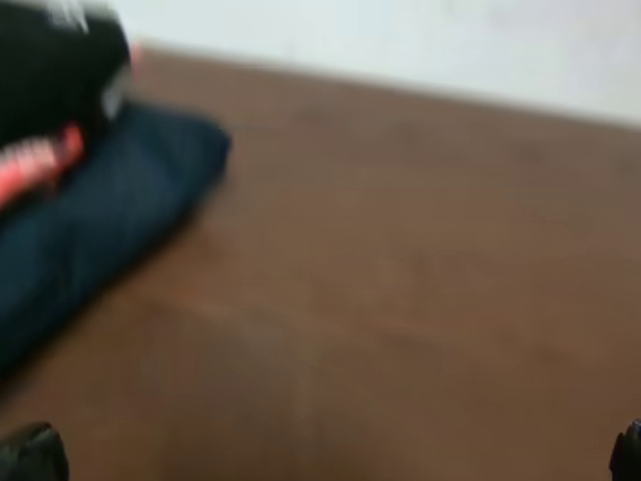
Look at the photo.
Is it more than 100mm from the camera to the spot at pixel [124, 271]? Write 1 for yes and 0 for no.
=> 1
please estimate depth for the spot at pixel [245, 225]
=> Depth: 383mm.
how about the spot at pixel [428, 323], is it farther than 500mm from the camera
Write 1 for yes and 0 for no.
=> 0
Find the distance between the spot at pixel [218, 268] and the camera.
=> I'd estimate 346mm.
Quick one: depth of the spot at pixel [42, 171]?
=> I'd say 269mm.
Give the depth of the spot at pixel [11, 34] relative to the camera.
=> Its depth is about 265mm.
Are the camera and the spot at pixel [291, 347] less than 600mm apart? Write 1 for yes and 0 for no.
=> 1
